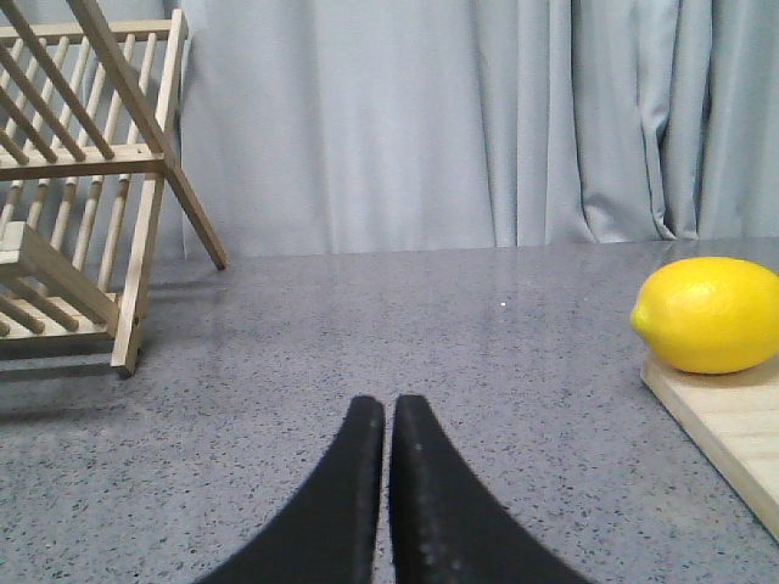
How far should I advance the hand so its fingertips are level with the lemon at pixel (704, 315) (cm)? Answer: 18.6
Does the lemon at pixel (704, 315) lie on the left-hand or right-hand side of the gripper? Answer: right
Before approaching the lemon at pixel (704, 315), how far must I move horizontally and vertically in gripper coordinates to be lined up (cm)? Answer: 16.6 right, 6.2 down
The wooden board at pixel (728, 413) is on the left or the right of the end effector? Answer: right
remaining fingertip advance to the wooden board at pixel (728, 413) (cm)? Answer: 15.9
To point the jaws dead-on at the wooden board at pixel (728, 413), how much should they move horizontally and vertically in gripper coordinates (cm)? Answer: 17.2 right, 10.3 down
